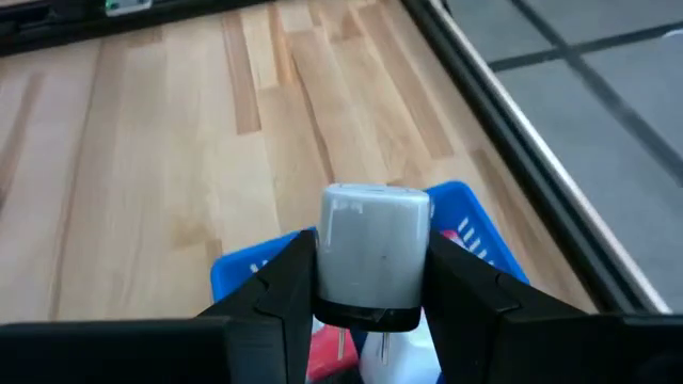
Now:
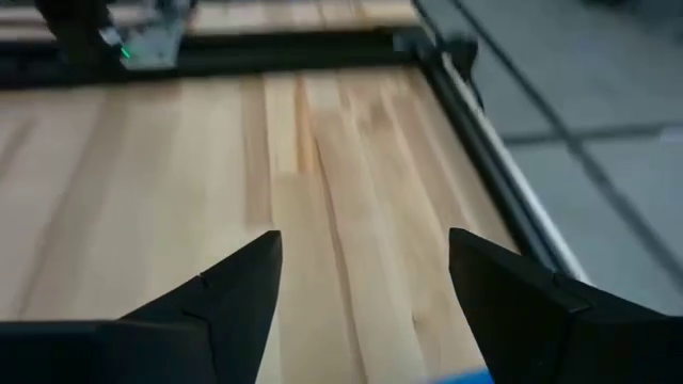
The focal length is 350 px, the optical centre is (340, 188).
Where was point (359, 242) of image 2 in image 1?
[337, 132]
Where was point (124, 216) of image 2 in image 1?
[134, 139]
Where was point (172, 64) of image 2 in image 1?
[148, 5]
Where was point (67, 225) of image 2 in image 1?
[89, 152]
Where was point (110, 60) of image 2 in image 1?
[92, 10]
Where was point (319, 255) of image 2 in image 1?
[304, 146]
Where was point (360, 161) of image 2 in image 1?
[334, 68]
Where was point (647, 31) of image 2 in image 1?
out of view
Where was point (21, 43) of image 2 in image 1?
[11, 7]
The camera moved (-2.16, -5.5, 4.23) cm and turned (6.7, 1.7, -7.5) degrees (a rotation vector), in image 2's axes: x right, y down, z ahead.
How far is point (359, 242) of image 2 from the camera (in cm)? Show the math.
Match in image 1: (337, 132)
Lens distortion: small
Without the rotation = (337, 132) rotated by (-6.7, -1.7, 7.5) degrees = (331, 173)
Parallax in y = 173 - 242 = -69 px
Pixels from centre = 173 - 188 = -15 px
Depth = (focal length · move down - pixels from centre · move ahead) / parallax = (350 · (-5.5) - (-15) · 4.23) / (-69) = (-1925 - (-63.45)) / (-69) = -1861.55 / (-69) = 27.0 cm
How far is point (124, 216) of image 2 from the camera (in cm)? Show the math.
Match in image 1: (134, 139)
Lens distortion: small
Without the rotation = (134, 139) rotated by (-6.7, -1.7, 7.5) degrees = (128, 152)
Parallax in y = 152 - 216 = -64 px
Pixels from centre = 152 - 188 = -36 px
Depth = (focal length · move down - pixels from centre · move ahead) / parallax = (350 · (-5.5) - (-36) · 4.23) / (-64) = (-1925 - (-152.28)) / (-64) = -1772.72 / (-64) = 27.7 cm
